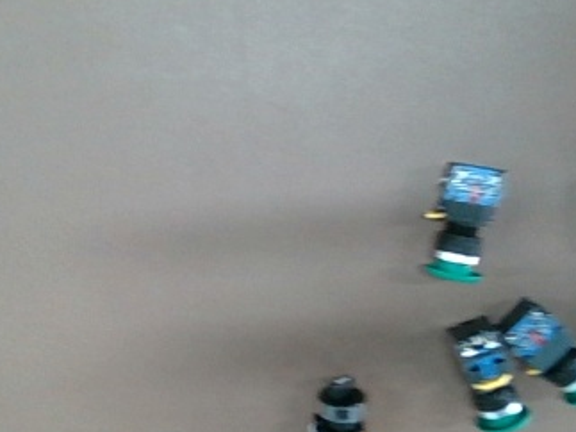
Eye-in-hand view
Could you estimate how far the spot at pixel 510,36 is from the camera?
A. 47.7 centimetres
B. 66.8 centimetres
A. 47.7 centimetres

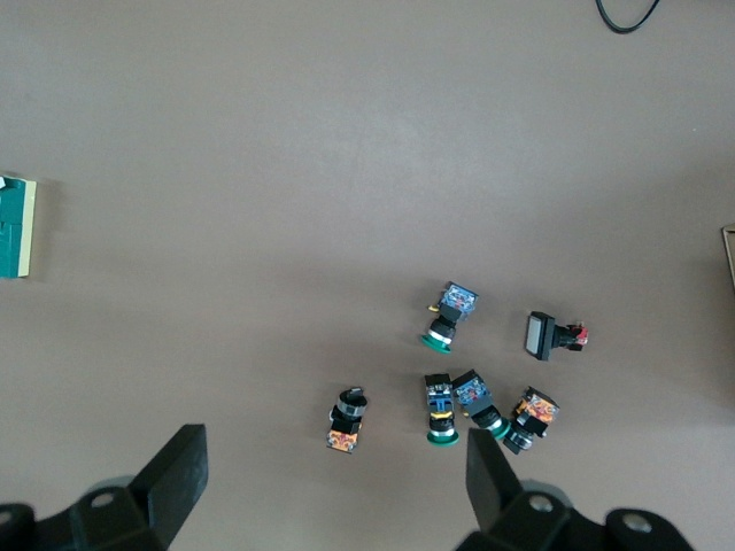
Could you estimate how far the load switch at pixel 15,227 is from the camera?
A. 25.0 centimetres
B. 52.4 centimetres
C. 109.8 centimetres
B. 52.4 centimetres

